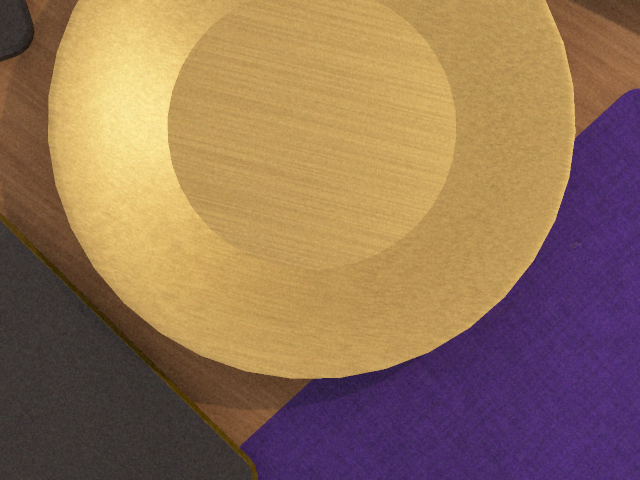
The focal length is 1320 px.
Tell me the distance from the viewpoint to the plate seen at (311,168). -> 0.522 m
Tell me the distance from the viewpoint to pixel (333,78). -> 0.527 m
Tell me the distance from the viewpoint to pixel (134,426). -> 0.505 m
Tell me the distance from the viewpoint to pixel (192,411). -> 0.505 m
